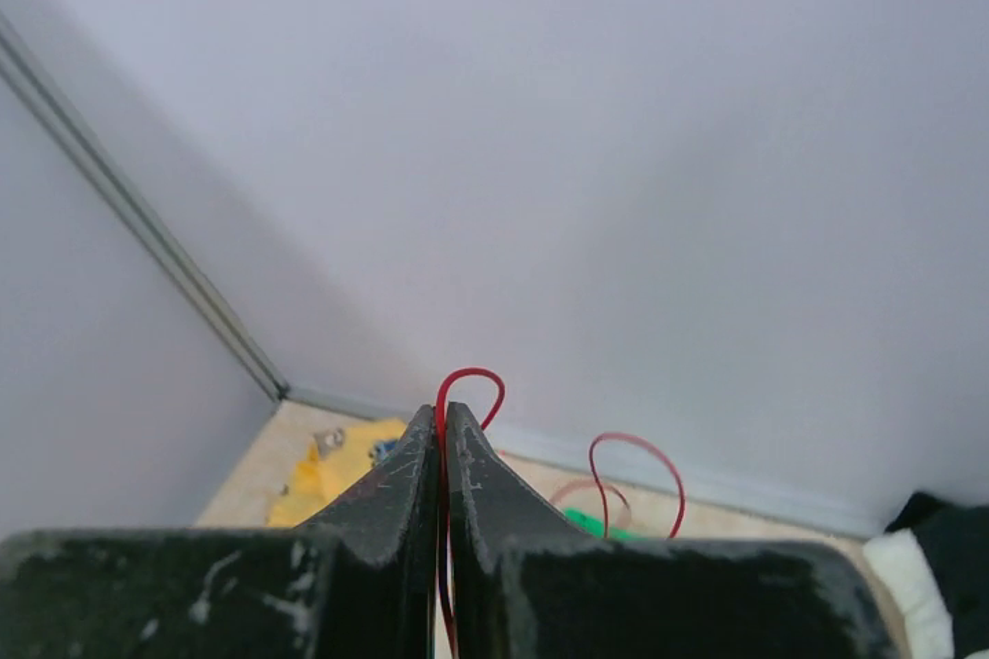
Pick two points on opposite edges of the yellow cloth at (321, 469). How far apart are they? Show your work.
Physical size ~ 18.5 cm
Endpoints: (268, 513), (380, 421)
Size in the image = sqrt((380 - 268)**2 + (513 - 421)**2) = 145 px
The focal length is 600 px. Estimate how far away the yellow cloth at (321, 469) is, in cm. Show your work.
Depth = focal length * physical size / size in the image = 600 * 18.5 / 145 = 76.6 cm
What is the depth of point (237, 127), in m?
0.567
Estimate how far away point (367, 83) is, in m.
0.467
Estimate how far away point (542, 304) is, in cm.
57.0
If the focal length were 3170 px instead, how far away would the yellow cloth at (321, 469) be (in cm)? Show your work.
Depth = focal length * physical size / size in the image = 3170 * 18.5 / 145 = 404.4 cm
